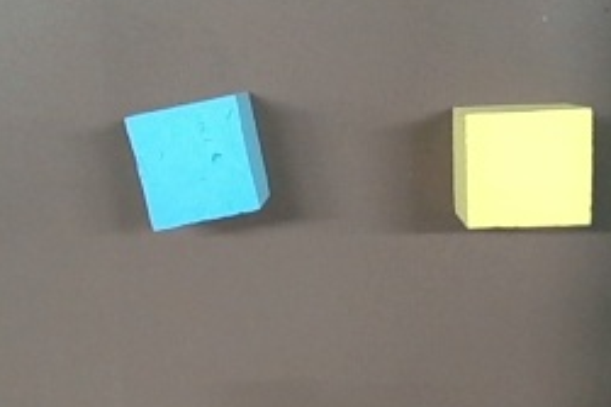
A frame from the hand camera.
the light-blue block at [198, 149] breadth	63 millimetres
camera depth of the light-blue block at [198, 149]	481 millimetres
